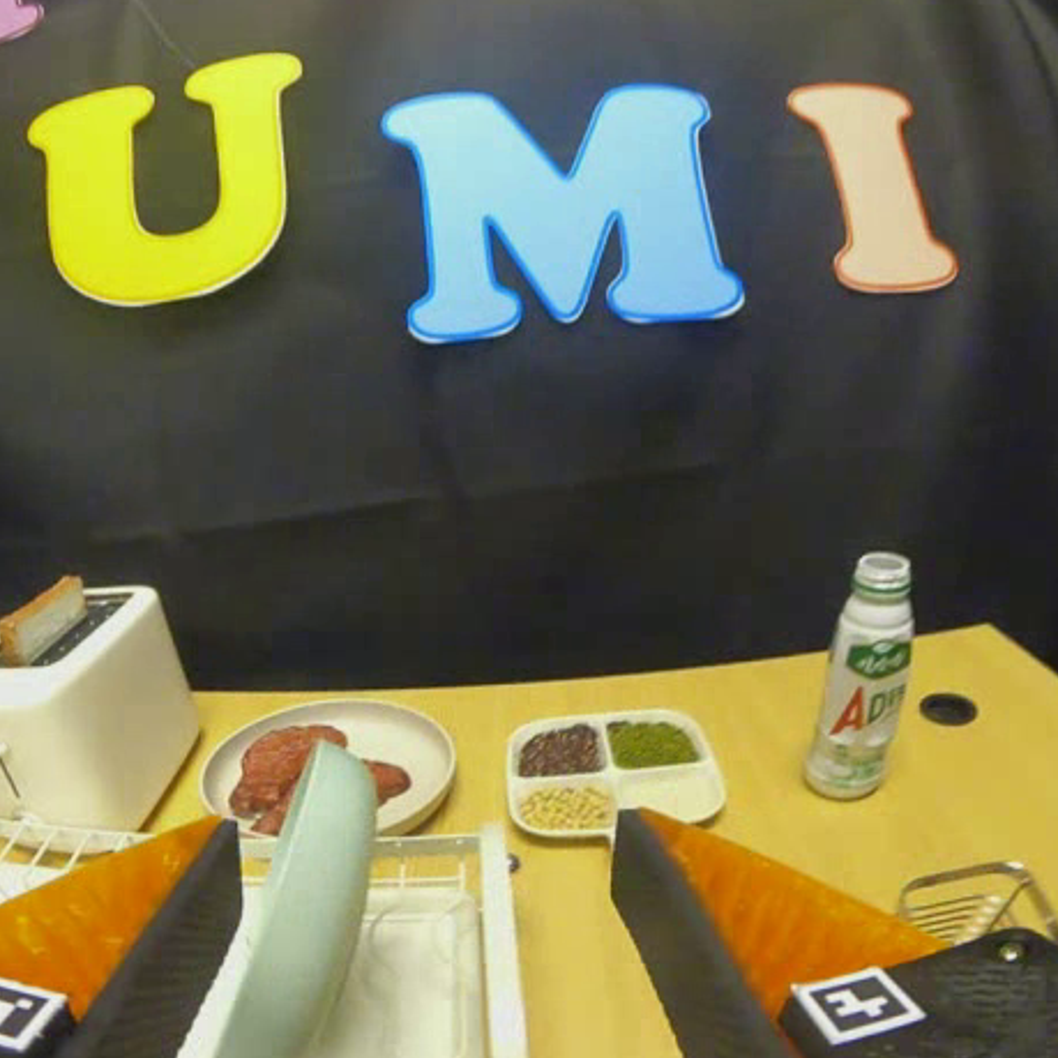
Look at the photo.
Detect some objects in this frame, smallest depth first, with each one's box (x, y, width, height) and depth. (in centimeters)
1. white green bottle: [804, 551, 109, 249]; 41.5 cm
2. white divided plate: [505, 708, 221, 131]; 47.4 cm
3. white divided plate: [198, 698, 258, 157]; 59.6 cm
4. yellow letter: [28, 53, 274, 254]; 70.5 cm
5. blue letter: [380, 85, 365, 258]; 70.5 cm

